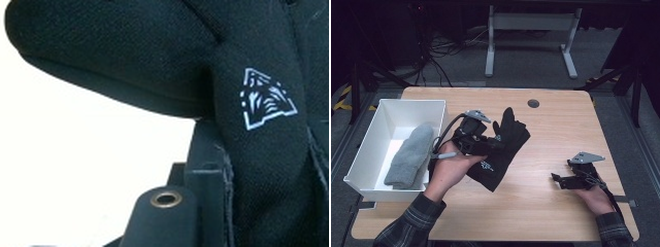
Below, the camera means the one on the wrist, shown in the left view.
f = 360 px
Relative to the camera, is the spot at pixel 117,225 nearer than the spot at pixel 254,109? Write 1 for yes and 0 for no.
0
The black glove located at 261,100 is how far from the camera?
9.2 centimetres
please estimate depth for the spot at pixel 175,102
11.4 centimetres
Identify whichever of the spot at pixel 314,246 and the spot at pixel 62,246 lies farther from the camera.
the spot at pixel 62,246
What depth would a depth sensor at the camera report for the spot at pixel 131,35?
10.5 centimetres
